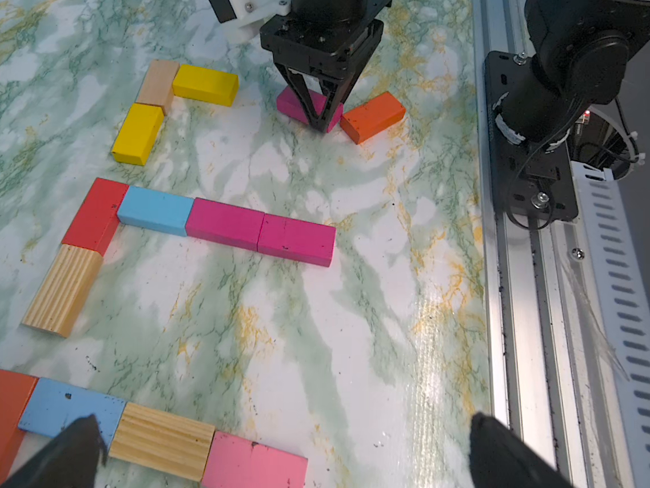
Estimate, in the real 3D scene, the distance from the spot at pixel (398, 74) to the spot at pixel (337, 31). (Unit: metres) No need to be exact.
roughly 0.18 m
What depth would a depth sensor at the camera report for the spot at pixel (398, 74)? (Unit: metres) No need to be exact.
I'd estimate 0.43 m.
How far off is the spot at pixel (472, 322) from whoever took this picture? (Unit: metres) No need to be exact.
Depth: 0.32 m.
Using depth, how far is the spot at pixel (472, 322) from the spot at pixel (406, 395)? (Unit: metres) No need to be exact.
The distance is about 0.08 m.
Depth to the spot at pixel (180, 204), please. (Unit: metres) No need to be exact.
It's 0.31 m away.
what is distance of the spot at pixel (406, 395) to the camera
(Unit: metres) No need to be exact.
Depth: 0.29 m.
